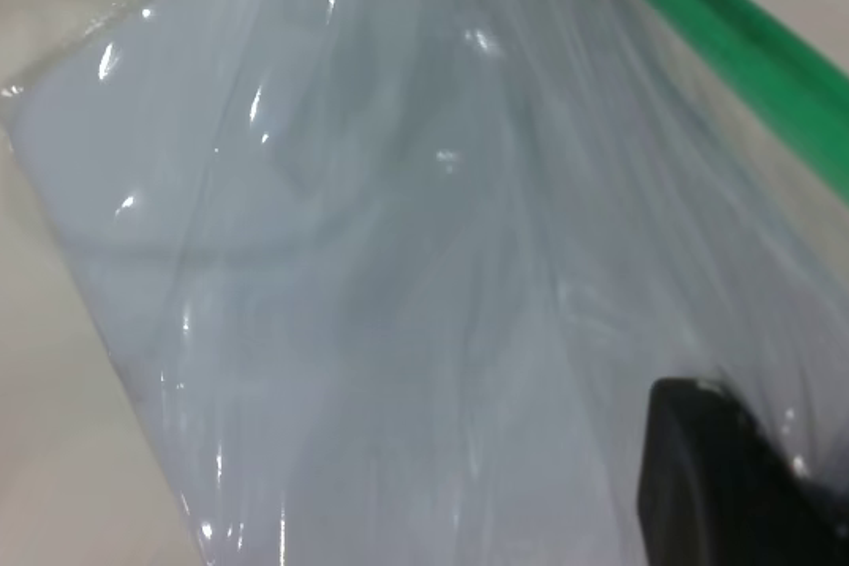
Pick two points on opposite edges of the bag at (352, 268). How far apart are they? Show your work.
Real size ≈ 19.0 cm
Endpoints: (120, 378), (701, 106)
Apparent size = √((701 - 120)² + (378 - 106)²) = 642 px
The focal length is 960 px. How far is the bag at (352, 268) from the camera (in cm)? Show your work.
Depth = focal length × real size / apparent size = 960 × 19.0 / 642 = 28.4 cm
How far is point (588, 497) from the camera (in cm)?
24.4
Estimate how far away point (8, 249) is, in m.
0.33
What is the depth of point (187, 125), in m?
0.32
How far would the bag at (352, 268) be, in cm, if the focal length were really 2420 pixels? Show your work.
Depth = focal length × real size / apparent size = 2420 × 19.0 / 642 = 71.6 cm
